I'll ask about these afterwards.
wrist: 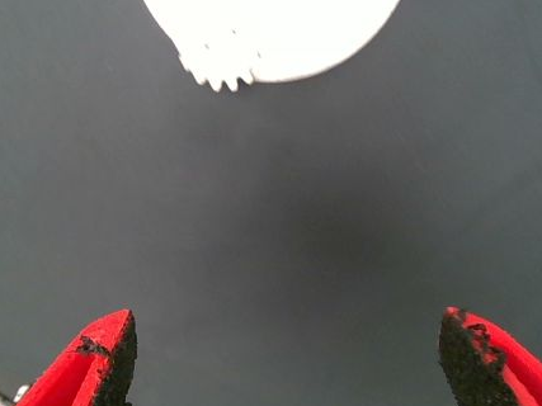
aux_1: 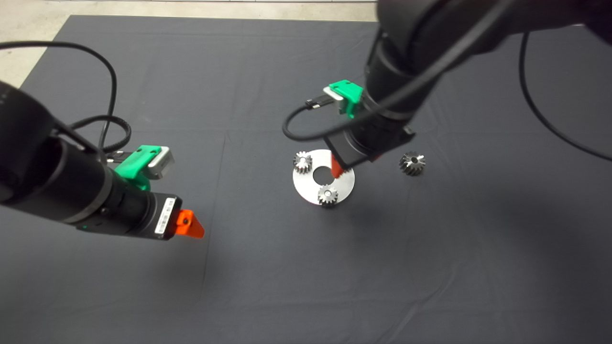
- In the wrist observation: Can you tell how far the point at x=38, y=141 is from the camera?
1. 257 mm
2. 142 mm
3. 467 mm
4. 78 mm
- 1
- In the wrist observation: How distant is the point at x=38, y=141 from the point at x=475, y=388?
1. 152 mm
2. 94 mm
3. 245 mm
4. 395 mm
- 3
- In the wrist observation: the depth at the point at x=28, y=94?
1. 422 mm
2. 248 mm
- 2
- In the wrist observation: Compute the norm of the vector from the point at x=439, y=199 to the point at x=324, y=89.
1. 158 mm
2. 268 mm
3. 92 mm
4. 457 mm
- 3
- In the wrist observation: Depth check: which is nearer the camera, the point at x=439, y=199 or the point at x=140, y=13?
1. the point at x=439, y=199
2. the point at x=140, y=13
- 2
